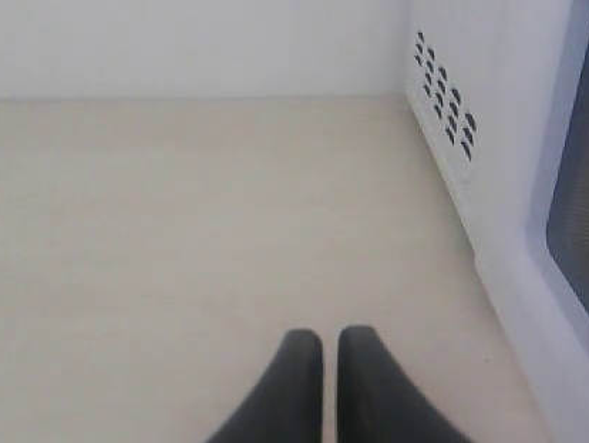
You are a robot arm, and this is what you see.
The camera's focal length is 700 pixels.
[request] From this vantage point, how far off is the point at (198, 23), in centimeters?
[reply] 64.1
[request] What is the depth value of the point at (157, 90), in centimeters?
[reply] 67.7
[request] How far away does the point at (357, 268) sit from the point where this was shot, in centimeters?
[reply] 45.7
[request] Estimate how far from the lens the point at (90, 185) is. [centimeters]
[reply] 54.2
